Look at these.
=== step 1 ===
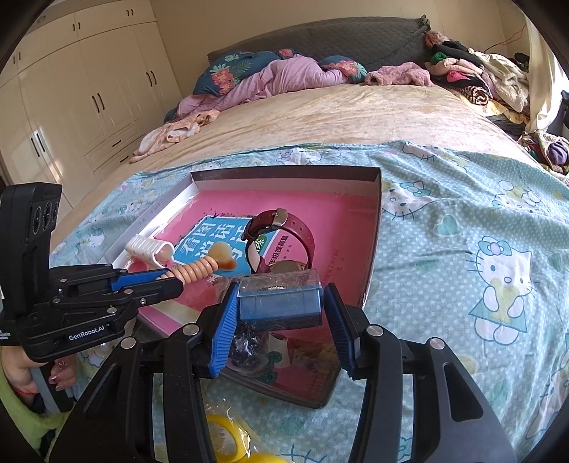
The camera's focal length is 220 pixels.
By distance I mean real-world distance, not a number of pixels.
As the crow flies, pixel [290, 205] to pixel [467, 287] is 8 inches.
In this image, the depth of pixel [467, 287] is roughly 5 inches.
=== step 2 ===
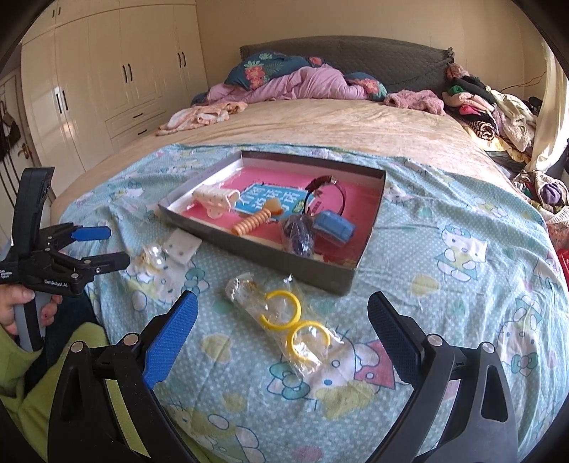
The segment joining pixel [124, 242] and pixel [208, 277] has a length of 7 inches.
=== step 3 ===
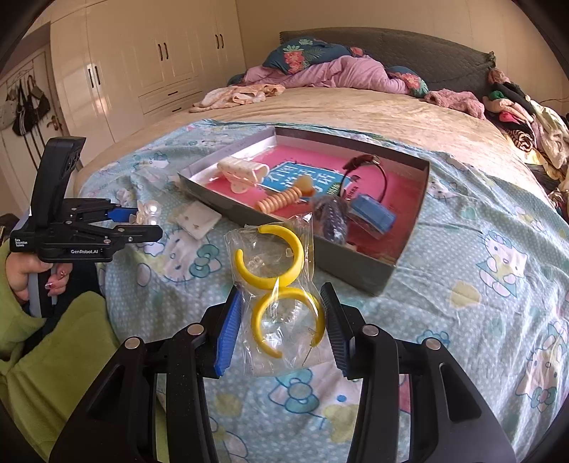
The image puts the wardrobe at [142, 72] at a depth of 54 inches.
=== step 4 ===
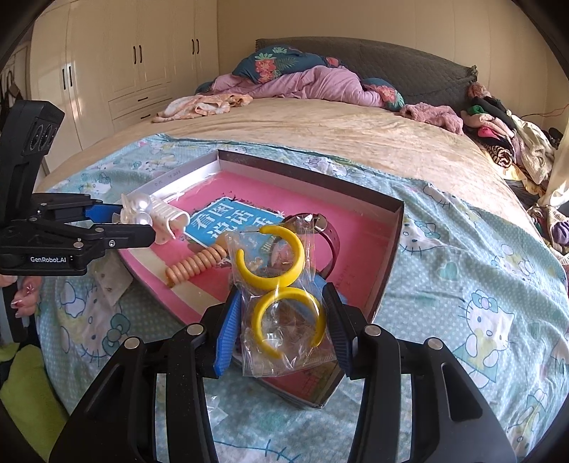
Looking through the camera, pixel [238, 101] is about 40 inches away.
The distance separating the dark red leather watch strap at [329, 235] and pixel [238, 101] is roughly 47 inches.
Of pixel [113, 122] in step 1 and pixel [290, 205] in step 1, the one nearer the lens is pixel [290, 205] in step 1.
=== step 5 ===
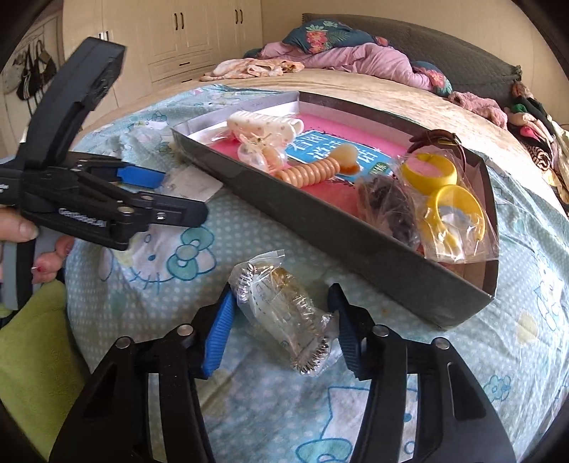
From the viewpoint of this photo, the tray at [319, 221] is 5 inches away.
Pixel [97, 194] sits 3 inches from the camera.
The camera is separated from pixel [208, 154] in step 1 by 21 inches.
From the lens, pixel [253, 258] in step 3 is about 5 inches away.
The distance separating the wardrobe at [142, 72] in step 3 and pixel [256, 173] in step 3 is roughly 91 inches.
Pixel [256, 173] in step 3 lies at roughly 11 inches from the camera.
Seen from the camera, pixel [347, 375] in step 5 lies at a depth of 3 inches.
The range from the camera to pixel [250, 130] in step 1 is 23 inches.
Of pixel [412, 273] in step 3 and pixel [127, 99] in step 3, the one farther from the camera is pixel [127, 99] in step 3.
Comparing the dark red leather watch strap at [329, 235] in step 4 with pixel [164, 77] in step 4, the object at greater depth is pixel [164, 77] in step 4.
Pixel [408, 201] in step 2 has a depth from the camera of 12 inches.
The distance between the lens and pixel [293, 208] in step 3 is 10 inches.
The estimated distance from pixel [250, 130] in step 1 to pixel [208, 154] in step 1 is 6 inches.
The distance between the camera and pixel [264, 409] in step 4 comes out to 4 inches.
